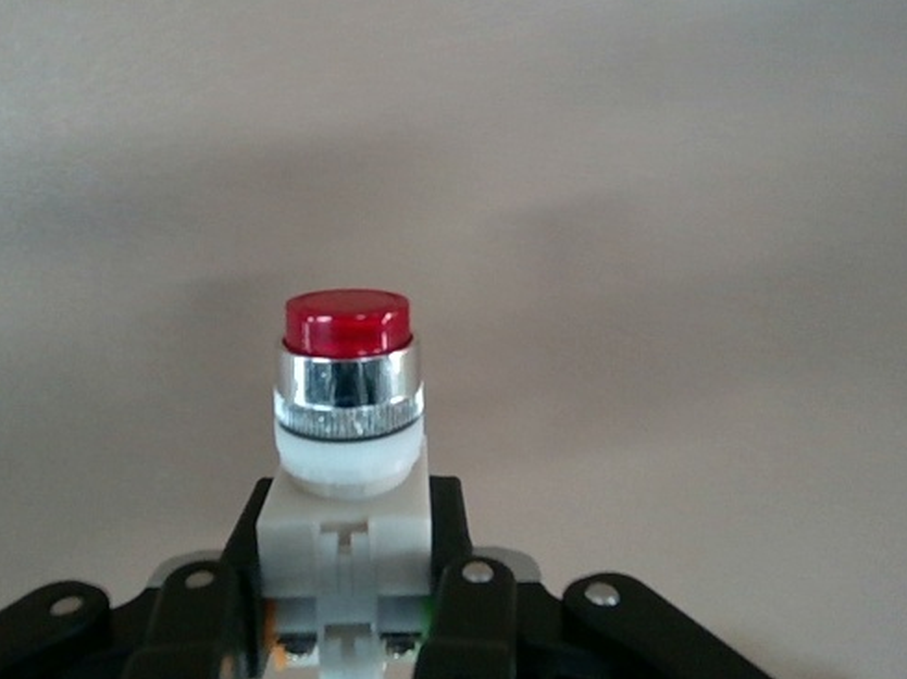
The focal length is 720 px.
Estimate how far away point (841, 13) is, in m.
0.197
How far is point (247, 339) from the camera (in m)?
0.221
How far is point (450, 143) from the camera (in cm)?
20.6
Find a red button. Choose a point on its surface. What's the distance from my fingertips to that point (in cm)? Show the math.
Where the fingertips would meet: at (358, 519), depth ≈ 16.4 cm
Red button: at (330, 322), depth ≈ 12.5 cm
Ahead = object depth - fingertip depth = 12.5 - 16.4 = -3.9 cm
Right of the fingertips ≈ -0.2 cm
Down from the fingertips ≈ -4.9 cm
Straight-line distance = √(ahead² + right² + down²) = √((-3.9)² + (-0.2)² + (-4.9)²) = 6.3 cm
